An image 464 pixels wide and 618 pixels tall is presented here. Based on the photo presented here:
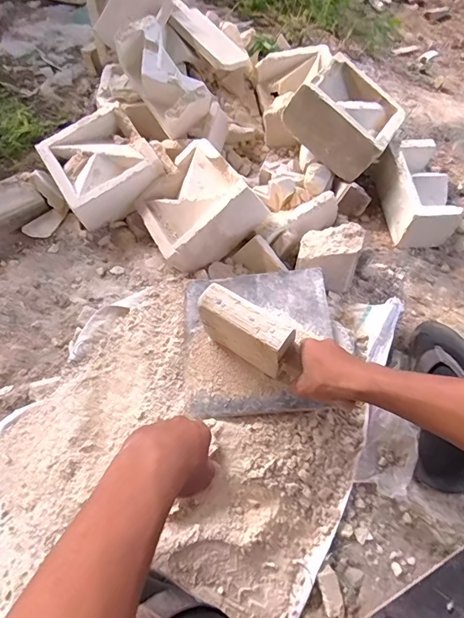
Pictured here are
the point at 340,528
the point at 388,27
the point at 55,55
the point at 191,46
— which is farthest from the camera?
the point at 388,27

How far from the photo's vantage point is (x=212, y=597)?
54.3 cm

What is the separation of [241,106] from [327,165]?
0.313 metres

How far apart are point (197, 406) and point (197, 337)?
0.115m

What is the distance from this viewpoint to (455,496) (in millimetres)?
626

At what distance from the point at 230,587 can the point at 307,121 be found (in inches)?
31.35

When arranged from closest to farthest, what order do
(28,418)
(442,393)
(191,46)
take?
1. (442,393)
2. (28,418)
3. (191,46)

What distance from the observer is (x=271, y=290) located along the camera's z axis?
72.1 cm

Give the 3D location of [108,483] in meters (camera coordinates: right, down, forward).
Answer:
(-0.085, 0.120, 0.284)

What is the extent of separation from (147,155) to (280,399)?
544 mm

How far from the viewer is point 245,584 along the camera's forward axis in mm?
555

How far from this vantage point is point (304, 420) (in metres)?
0.632

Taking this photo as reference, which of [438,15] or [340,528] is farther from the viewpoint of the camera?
[438,15]

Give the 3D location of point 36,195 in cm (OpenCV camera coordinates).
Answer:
(-40.5, -23.6, 85.9)

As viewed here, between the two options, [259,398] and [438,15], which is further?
[438,15]

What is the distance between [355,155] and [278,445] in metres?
0.571

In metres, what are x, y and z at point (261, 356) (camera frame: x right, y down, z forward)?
(0.042, 0.068, 0.595)

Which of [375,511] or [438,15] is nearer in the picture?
[375,511]

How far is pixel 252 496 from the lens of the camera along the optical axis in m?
0.590

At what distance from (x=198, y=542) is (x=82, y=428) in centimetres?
24.1

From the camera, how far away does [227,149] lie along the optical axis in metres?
0.986

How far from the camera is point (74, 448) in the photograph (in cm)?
61.6

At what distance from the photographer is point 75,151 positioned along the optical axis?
86.2cm
